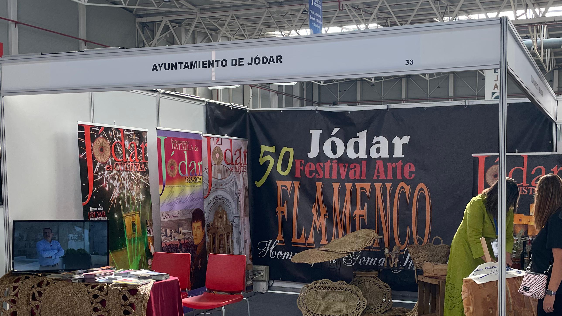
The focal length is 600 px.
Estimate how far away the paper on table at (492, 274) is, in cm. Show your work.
Edges: (472, 280), (524, 270)
Physical size ~ 33.4 cm
Size in the image = sqrt((524 - 472)**2 + (280 - 270)**2) = 53 px
Depth = focal length * physical size / size in the image = 600 * 33.4 / 53 = 378.1 cm
